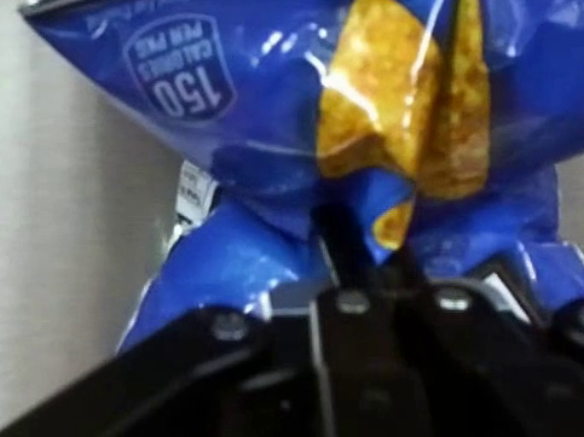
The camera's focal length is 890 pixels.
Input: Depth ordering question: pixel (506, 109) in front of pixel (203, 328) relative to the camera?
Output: no
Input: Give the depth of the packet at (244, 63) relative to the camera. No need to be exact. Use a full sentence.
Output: The camera sees the packet at (244, 63) at a depth of 0.14 meters.
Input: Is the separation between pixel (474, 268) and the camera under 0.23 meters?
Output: yes
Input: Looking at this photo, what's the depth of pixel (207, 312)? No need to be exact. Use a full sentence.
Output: In camera coordinates, pixel (207, 312) has a depth of 0.12 meters.
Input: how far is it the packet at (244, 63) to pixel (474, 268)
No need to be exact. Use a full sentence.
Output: Going straight from the packet at (244, 63) to pixel (474, 268) covers 0.05 meters.
